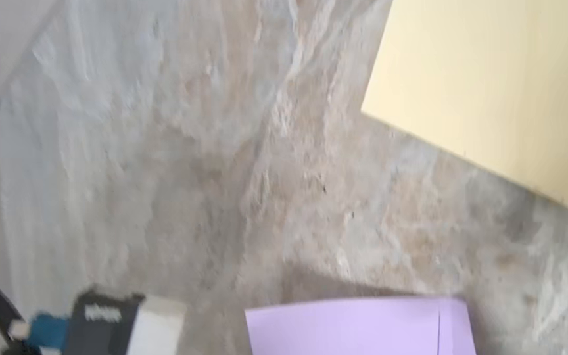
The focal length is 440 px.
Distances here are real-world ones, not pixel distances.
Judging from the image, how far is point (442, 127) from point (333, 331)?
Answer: ~11.0 cm.
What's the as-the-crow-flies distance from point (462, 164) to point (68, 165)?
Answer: ~45.2 cm.
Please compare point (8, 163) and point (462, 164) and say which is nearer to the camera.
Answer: Point (462, 164).
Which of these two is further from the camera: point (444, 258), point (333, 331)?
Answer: Point (333, 331).
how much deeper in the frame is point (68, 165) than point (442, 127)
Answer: ~33.8 cm.
